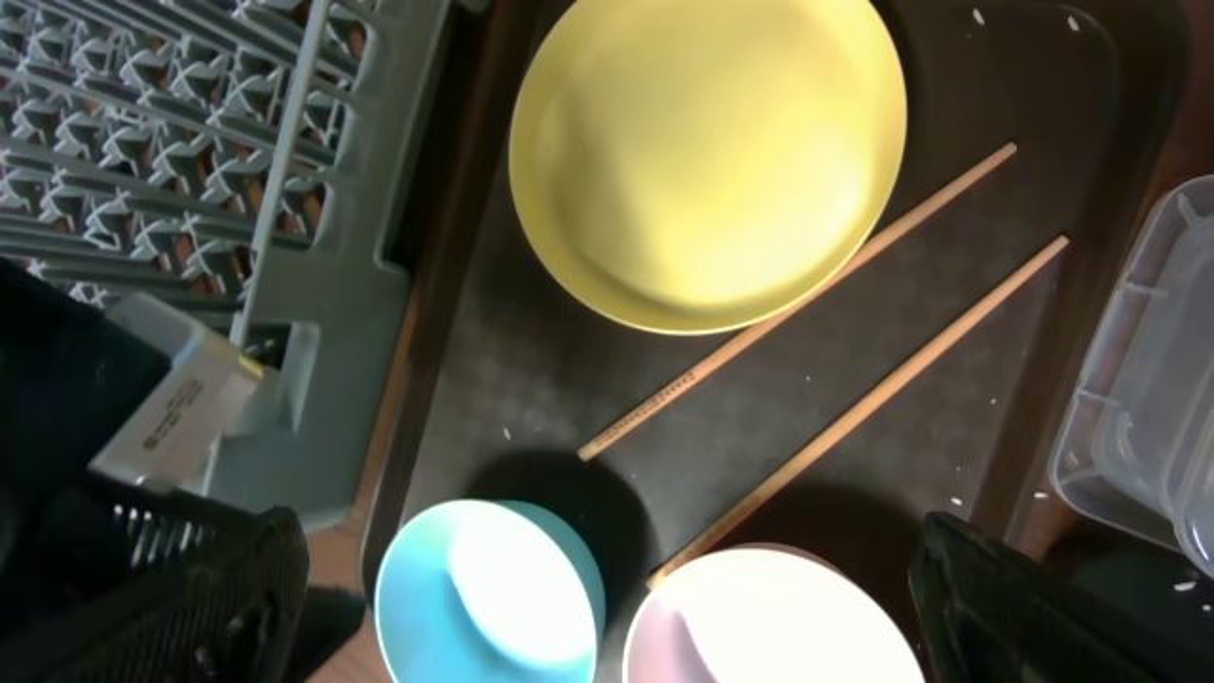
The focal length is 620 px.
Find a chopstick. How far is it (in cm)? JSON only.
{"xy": [924, 357], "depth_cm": 26.6}
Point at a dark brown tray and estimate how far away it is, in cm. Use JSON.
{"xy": [528, 369], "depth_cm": 33.3}
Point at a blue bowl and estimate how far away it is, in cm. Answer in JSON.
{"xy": [490, 609], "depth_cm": 33.7}
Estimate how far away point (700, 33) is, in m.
0.299
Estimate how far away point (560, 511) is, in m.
0.325
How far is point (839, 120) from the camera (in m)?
0.275
